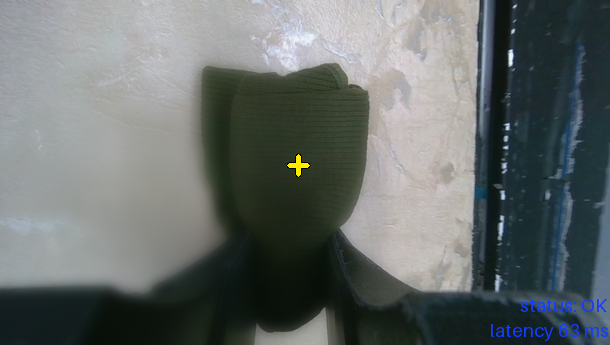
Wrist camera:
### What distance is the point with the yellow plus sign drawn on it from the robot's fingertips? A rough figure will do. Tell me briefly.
Around 5 centimeters to the point with the yellow plus sign drawn on it.

